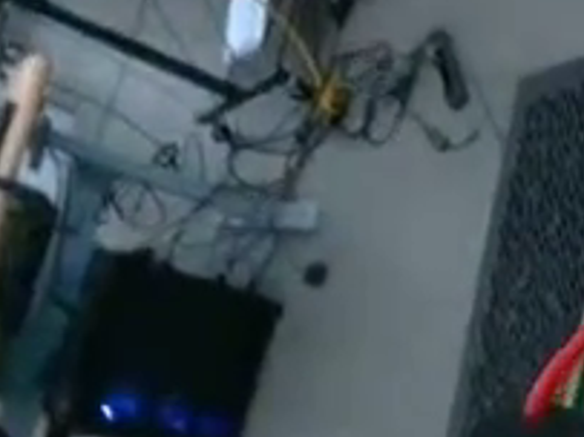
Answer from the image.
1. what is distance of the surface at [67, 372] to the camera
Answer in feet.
8.6 feet
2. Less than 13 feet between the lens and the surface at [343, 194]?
Yes
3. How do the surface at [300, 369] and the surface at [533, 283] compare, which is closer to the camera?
The surface at [533, 283]
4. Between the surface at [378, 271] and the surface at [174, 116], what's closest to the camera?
The surface at [378, 271]
